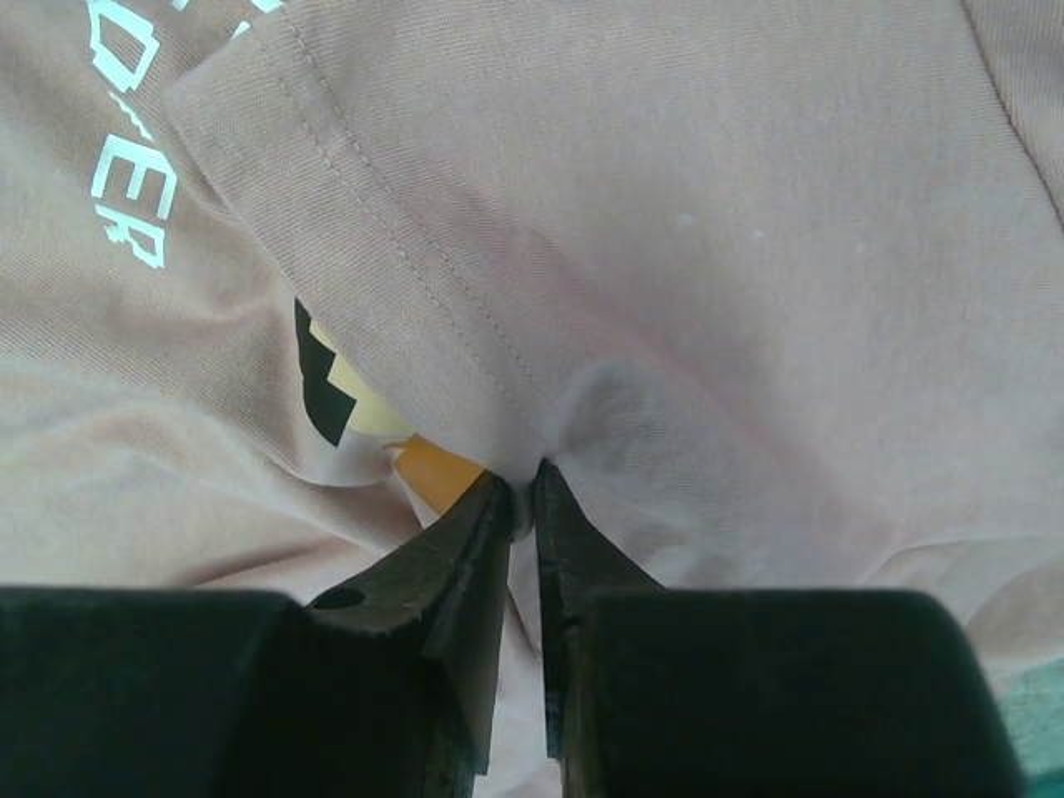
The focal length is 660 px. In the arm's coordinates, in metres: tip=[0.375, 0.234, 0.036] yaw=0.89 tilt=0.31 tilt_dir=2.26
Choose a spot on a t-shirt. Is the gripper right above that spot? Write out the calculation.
T-shirt: at (722, 256)
Spot straight below the gripper: (521, 477)
Error right in the image ≈ 0.046 m
Error up in the image ≈ 0.044 m
Image right, in the arm's axes = (cos(yaw), sin(yaw)) = (cos(0.89), sin(0.89)) = (0.629, 0.777)
Image up, in the arm's axes = (-sin(yaw), cos(yaw)) = (-0.777, 0.629)
Move = error right × image right + error up × image up = 0.046 × (0.629, 0.777) + 0.044 × (-0.777, 0.629) = (-0.005, 0.063) m
Target = tip + move = (0.375, 0.234) + (-0.005, 0.063) = (0.370, 0.297) m
Distance to move = √((-0.005)² + 0.063²) = 0.063 m
Lined up (within 0.02 m)? 0.063 ≥ 0.02, so no
